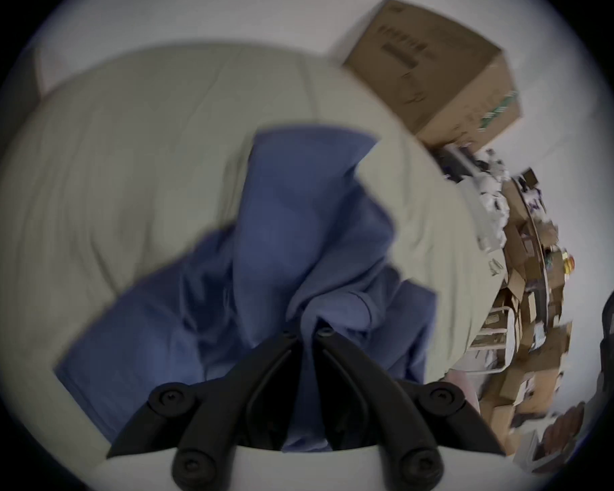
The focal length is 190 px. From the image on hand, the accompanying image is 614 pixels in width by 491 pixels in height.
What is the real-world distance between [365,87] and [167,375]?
778 mm

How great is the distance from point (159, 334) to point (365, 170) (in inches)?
12.54

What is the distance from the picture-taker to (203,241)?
0.486 ft

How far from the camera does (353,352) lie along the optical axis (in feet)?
0.242

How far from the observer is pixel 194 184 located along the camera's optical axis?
16.2 cm

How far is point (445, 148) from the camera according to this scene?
1.775ft

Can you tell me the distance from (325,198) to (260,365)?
0.174 metres

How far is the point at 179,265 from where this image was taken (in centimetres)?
13.2

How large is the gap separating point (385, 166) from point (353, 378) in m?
0.332

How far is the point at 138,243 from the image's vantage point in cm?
12.5

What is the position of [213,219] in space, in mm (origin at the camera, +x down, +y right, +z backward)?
(-24, -85, -160)

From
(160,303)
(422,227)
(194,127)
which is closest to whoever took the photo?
(160,303)

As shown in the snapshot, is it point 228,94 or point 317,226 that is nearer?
point 317,226

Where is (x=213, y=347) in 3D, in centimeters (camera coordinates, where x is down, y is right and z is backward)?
(8.0, -7.3, -12.4)

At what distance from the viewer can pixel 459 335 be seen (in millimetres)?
258

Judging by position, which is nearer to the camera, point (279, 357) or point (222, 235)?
point (279, 357)

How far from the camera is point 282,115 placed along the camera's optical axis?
0.245 m

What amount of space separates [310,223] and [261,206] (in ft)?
0.165

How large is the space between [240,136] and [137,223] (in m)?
0.155

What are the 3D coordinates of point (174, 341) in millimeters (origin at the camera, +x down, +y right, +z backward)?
(75, -101, -111)

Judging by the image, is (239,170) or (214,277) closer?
(214,277)

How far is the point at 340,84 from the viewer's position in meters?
0.389

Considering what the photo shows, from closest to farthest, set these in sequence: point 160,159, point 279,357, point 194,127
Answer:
point 279,357, point 160,159, point 194,127
